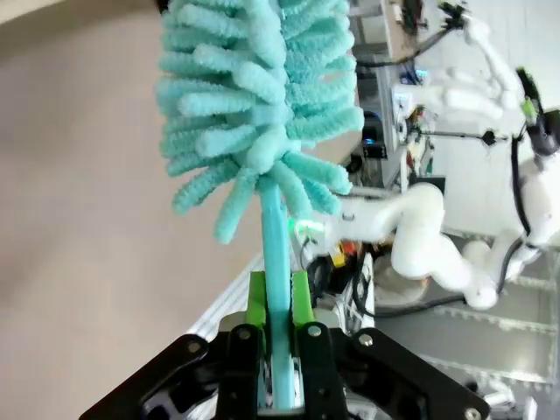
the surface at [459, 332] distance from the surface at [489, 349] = 357 millimeters
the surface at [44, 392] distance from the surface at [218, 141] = 365 millimeters
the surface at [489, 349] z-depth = 2320 millimeters
